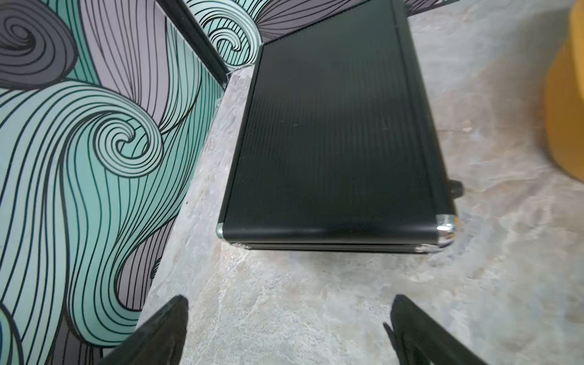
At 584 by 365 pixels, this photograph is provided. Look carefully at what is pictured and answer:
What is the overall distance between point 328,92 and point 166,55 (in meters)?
0.353

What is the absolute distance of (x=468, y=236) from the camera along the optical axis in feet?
0.589

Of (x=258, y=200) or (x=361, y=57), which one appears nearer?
(x=258, y=200)

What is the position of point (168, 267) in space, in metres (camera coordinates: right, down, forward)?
(-0.180, 0.115, 0.307)

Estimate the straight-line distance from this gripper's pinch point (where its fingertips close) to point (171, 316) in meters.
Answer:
0.049

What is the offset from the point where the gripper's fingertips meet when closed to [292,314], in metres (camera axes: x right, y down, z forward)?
(0.004, 0.074, 0.115)

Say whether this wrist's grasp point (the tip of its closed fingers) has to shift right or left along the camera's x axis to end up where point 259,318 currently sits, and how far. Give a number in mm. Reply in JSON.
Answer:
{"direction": "left", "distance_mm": 32}

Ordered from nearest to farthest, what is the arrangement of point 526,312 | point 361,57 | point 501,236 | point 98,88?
point 526,312, point 501,236, point 361,57, point 98,88

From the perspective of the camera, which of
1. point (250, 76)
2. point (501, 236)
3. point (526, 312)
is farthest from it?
point (250, 76)

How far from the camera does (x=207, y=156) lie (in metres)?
0.377

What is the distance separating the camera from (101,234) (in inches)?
11.50

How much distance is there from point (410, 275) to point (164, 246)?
386 mm

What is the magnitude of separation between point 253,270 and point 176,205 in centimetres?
24.1

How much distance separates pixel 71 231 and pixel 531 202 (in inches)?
19.60

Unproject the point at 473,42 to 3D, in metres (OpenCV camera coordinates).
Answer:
(0.232, -0.168, 0.256)

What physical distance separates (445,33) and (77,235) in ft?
1.824

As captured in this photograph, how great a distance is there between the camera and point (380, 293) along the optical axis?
0.188 m

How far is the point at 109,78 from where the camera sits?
308mm

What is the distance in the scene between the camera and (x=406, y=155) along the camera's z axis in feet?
0.537

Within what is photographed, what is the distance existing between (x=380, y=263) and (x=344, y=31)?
0.865 ft

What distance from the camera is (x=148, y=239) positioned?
13.77 inches

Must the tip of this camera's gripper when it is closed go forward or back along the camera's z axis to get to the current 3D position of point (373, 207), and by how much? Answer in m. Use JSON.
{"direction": "forward", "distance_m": 0.062}

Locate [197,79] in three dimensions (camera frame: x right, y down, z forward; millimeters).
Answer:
(-204, -223, 457)

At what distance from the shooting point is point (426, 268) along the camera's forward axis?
18.2 cm

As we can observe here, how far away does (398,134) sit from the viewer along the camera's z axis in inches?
6.85

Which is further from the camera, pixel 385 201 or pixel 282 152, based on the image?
pixel 282 152
